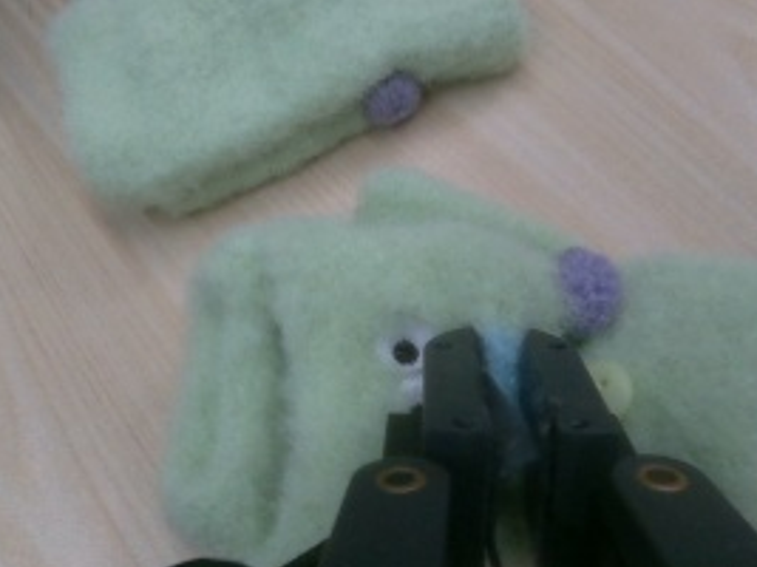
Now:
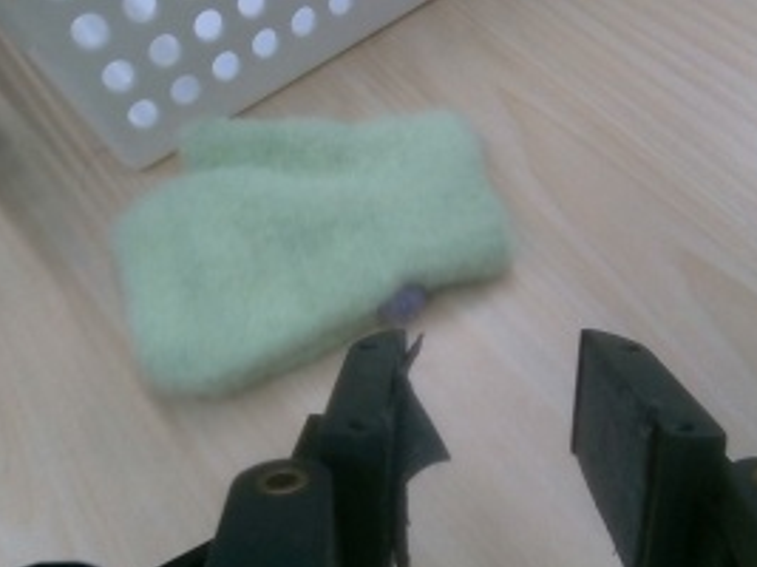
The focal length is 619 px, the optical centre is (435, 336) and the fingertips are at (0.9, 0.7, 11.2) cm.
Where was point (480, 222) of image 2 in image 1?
[484, 3]
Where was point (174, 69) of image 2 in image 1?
out of view
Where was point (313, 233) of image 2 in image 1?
[282, 11]
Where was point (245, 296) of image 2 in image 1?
[202, 85]
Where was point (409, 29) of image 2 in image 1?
out of view
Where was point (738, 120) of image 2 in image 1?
out of view
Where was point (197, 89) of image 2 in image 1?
out of view
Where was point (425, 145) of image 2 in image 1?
out of view
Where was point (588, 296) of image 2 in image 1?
[618, 89]
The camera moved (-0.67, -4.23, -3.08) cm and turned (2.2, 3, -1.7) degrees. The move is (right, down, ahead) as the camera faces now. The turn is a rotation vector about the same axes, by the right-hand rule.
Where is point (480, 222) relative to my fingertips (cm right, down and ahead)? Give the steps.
In image 1: (484, 3)
Lens distortion: small
With the camera's turn undone = (484, 3) rotated by (-2.2, -3, 1.7) degrees = (460, 35)
Disparity in y = 35 - 222 = -187 px
Pixels from centre = 35 - 336 = -301 px
Depth = (focal length * move down - pixels from centre * move ahead) / disparity = (619 * (-4.23) - (-301) * (-3.08)) / (-187) = (-2618.37 - 927.08) / (-187) = -3545.45 / (-187) = 19.0 cm
Right of the camera = (x - centre x) * depth / focal length = (480 - 435) * 19.0 / 619 = 1.4 cm
Down from the camera = (y - centre y) * depth / focal length = (222 - 336) * 19.0 / 619 = -3.5 cm
Offset = (right, down, depth) - fingertips = (1.4, -3.5, 19.0) - (0.9, 0.7, 11.2) = (0.5, -4.2, 7.8) cm
Would the fingertips close on that exact spot? no
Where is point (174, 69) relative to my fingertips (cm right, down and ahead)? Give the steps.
In image 1: out of view, so can't triangulate
Depth ≈ 18.5 cm
Right of the camera ≈ -7.9 cm
Down from the camera ≈ -8.1 cm
Offset = (right, down, depth) - fingertips = (-7.9, -8.1, 18.5) - (0.9, 0.7, 11.2) = (-8.8, -8.8, 7.3) cm
Would the fingertips close on that exact spot? no
